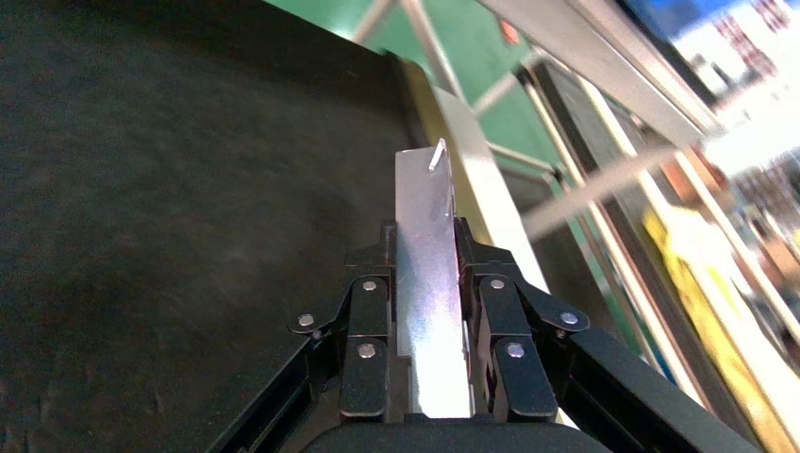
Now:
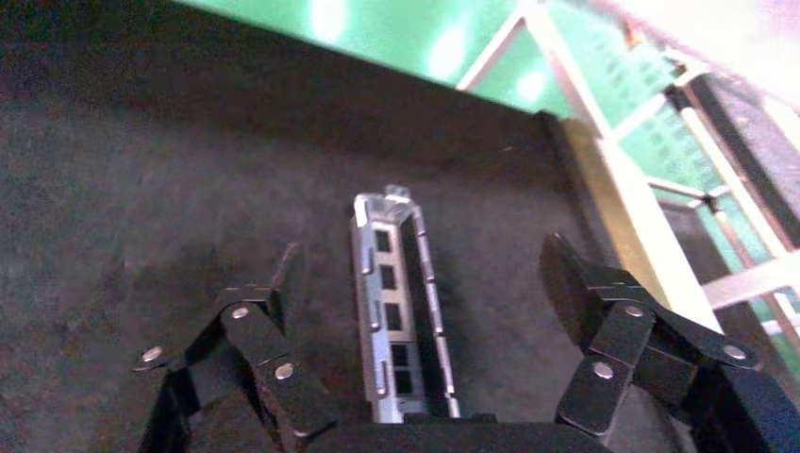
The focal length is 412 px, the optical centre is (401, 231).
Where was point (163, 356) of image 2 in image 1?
on the gripper
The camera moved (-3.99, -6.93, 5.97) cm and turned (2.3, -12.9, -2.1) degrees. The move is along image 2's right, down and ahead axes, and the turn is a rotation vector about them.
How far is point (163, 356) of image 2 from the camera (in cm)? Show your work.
Same point in image 1: it moves with the camera, so can't triangulate
Depth by eye ≈ 9.7 cm
